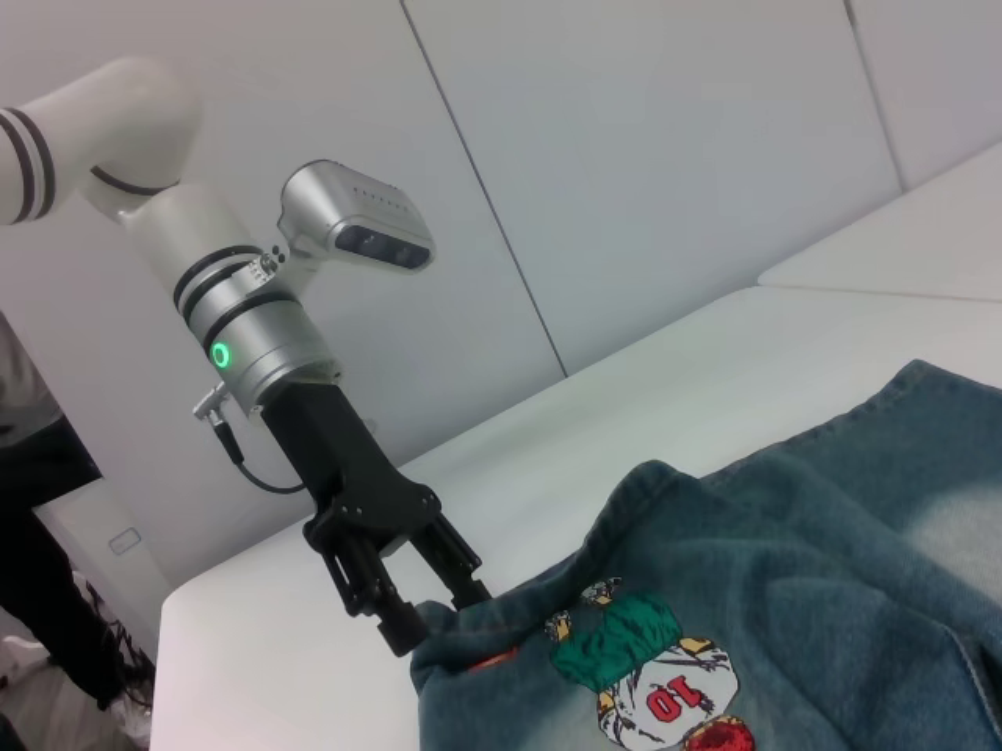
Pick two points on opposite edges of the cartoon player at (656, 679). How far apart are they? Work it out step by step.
Physical size ≈ 6.0 cm
Opposite edges: (598, 722), (710, 640)
Size in pixels = sqrt((710 - 598)^2 + (722 - 640)^2) = 139 px
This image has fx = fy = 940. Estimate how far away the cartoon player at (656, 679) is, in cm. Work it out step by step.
Distance from the camera = focal length * physical size / size in pixels = 940 * 6.0 / 139 = 40.6 cm
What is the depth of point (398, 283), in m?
0.820
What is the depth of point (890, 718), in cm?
30.4
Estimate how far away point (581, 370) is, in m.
0.885
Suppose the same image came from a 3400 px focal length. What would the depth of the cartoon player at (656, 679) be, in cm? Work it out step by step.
Distance from the camera = focal length * physical size / size in pixels = 3400 * 6.0 / 139 = 146.8 cm
